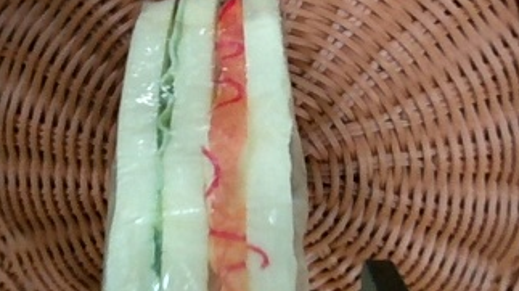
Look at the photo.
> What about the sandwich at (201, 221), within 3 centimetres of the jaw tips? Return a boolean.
True
